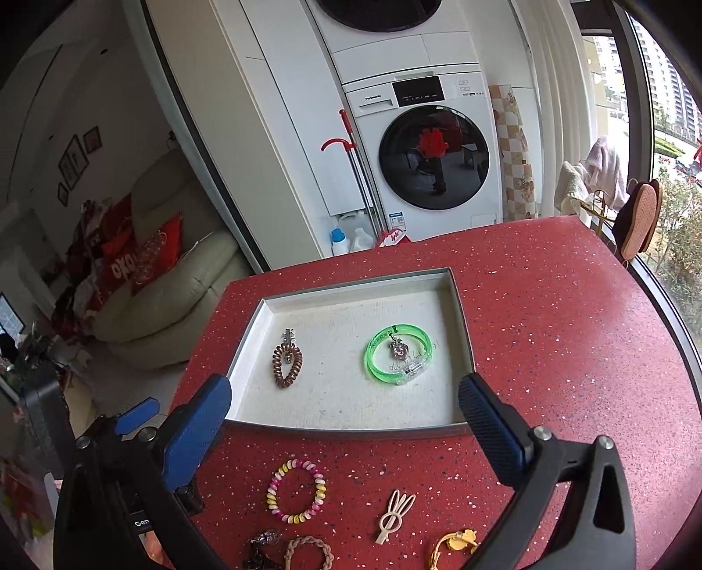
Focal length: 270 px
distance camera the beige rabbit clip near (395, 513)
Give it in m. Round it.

0.18 m.

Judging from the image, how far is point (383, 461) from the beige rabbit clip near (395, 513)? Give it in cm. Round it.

6 cm.

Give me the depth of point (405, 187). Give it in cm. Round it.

113 cm.

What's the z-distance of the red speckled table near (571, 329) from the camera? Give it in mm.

239 mm.

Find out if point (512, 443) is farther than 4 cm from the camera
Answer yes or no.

Yes.

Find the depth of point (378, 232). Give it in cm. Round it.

128 cm.

